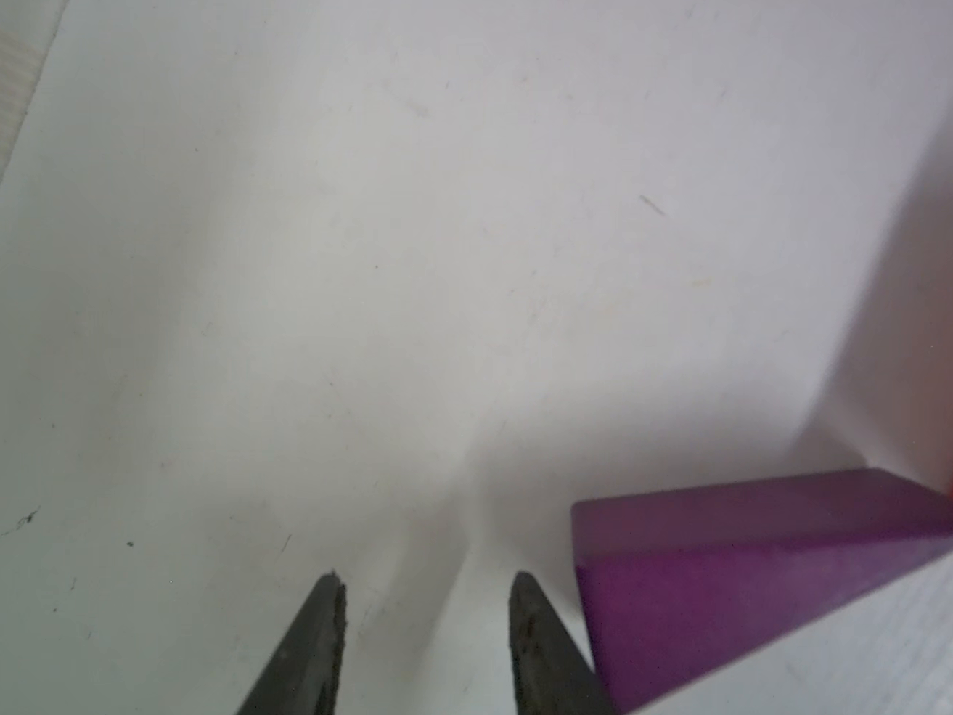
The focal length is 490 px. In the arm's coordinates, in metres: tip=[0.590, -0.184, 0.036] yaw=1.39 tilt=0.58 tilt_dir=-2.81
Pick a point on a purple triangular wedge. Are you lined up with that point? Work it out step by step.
Purple triangular wedge: pixel (676, 595)
Going straight down, the gripper lands at: (456, 551)
Error right in the image ≈ 0.043 m
Error up in the image ≈ 0.009 m, after correcting for the viewing angle (in raw pixels, the point is below the landing spot)
Image right, in the arm's axes = (cos(yaw), sin(yaw)) = (cos(1.39), sin(1.39)) = (0.180, 0.984)
Image up, in the arm's axes = (-sin(yaw), cos(yaw)) = (-0.984, 0.180)
Move = error right × image right + error up × image up = 0.043 × (0.180, 0.984) + 0.009 × (-0.984, 0.180) = (-0.001, 0.044) m
Target = tip + move = (0.590, -0.184) + (-0.001, 0.044) = (0.589, -0.140) m
Length of the move = √((-0.001)² + 0.044²) = 0.044 m
Lined up (within 0.02 m)? 0.044 ≥ 0.02, so no
